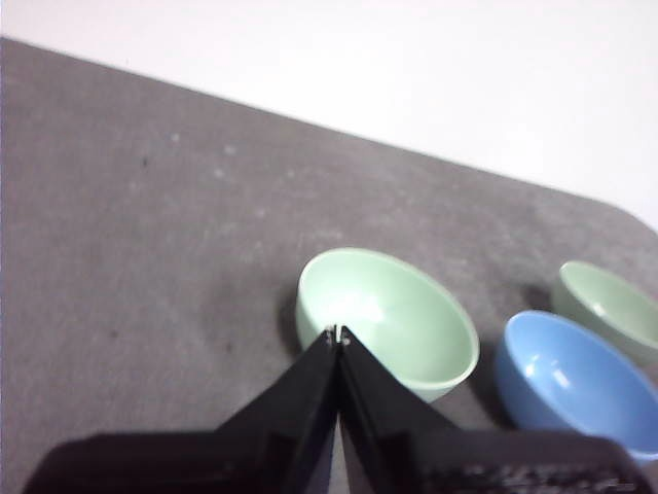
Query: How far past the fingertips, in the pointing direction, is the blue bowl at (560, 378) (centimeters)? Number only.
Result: 23.6
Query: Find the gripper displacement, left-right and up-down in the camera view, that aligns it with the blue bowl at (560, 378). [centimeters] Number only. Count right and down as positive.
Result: 20.0, 18.3
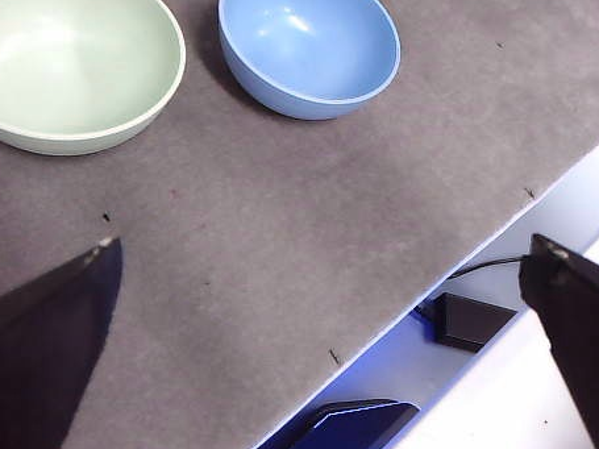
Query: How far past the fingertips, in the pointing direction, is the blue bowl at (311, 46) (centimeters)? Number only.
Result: 36.4
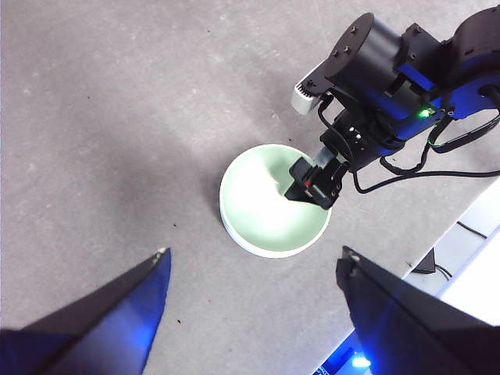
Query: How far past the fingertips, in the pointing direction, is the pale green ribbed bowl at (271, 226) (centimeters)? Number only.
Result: 31.6
